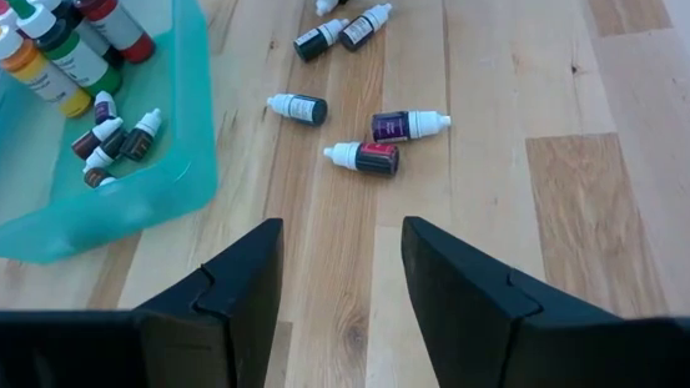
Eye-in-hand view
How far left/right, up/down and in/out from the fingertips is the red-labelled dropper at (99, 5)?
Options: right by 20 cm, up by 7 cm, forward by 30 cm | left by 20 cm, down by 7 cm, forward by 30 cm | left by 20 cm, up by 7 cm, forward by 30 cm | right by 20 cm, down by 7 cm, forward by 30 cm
left by 20 cm, up by 7 cm, forward by 30 cm
